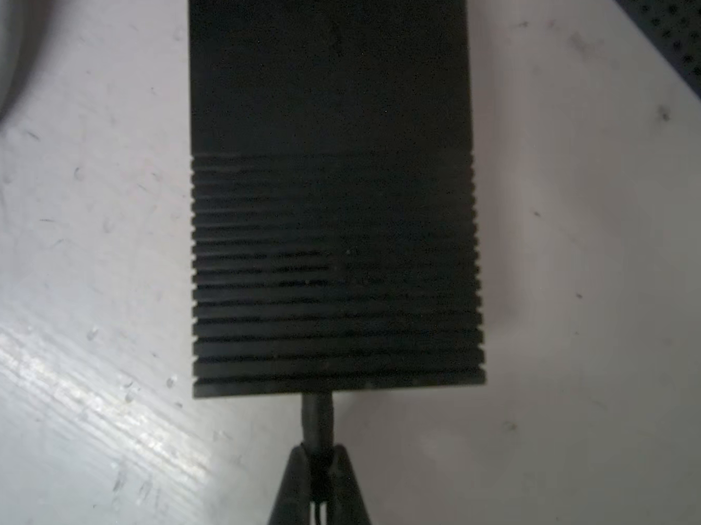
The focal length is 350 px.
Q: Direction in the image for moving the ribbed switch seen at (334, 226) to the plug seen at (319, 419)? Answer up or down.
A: down
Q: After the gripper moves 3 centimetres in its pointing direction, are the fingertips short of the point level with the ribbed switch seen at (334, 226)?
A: no
